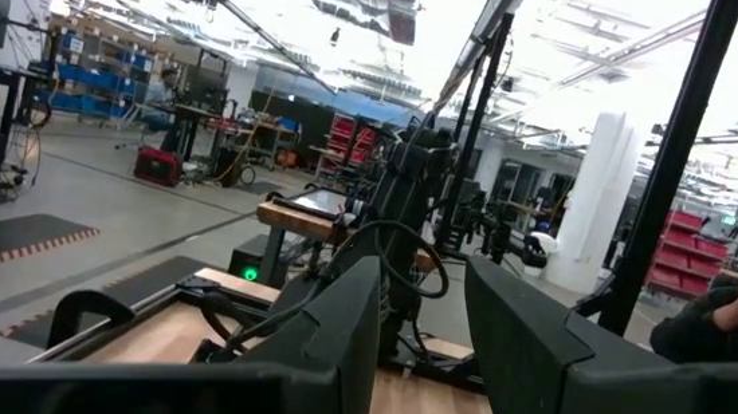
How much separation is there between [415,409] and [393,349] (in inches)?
4.66

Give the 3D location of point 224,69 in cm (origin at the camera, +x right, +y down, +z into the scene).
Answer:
(-187.7, -180.7, 572.4)

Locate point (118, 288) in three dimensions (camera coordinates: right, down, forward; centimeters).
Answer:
(-145.1, 47.5, 257.9)

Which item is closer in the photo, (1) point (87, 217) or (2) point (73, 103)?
(1) point (87, 217)

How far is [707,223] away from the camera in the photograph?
195.32 inches

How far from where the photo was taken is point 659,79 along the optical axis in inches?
169.18

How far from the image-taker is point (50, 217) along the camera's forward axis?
3.327 meters

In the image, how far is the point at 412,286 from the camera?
669 mm

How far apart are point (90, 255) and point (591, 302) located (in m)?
3.111

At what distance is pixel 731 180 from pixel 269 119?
5686mm

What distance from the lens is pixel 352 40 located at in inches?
218.23

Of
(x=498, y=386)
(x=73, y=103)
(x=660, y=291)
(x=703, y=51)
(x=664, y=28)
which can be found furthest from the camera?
(x=73, y=103)

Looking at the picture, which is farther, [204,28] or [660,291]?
[204,28]

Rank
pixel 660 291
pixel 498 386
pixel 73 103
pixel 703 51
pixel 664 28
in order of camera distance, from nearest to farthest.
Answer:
pixel 498 386, pixel 703 51, pixel 664 28, pixel 660 291, pixel 73 103

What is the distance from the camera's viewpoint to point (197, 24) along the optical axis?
5.721 m

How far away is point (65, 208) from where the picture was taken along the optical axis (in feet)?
11.747

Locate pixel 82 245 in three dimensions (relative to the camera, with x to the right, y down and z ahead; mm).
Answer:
(-1940, 263, 3015)

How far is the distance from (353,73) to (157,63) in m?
2.536

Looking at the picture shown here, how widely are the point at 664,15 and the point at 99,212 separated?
16.199 feet

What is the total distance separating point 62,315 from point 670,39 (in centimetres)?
433.8

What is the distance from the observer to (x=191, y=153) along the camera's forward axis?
5689mm

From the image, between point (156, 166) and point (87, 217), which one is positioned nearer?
point (87, 217)

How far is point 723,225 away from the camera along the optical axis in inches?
192.74
